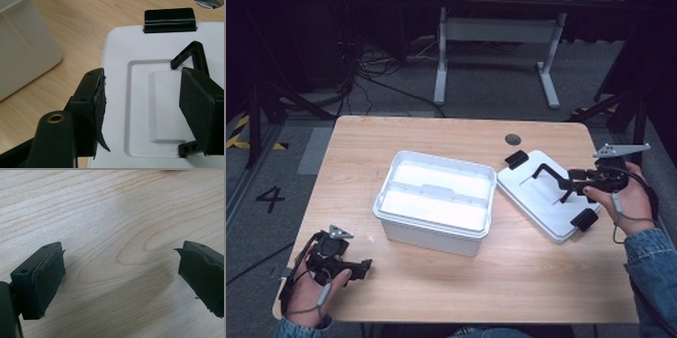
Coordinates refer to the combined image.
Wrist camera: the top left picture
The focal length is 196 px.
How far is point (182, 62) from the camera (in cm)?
21.9
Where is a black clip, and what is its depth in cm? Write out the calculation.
Location: (169, 19)
Edge pixels: (143, 21), (194, 19)
Span in pixels = sqrt((194 - 143)**2 + (21 - 19)**2) = 51 px
Real span ~ 6.4 cm
Distance = focal length * real span / span in pixels = 196 * 6.4 / 51 = 24.6 cm
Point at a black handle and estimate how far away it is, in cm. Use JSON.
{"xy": [196, 52], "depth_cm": 19.0}
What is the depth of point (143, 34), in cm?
26.1
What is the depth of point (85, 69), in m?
0.276
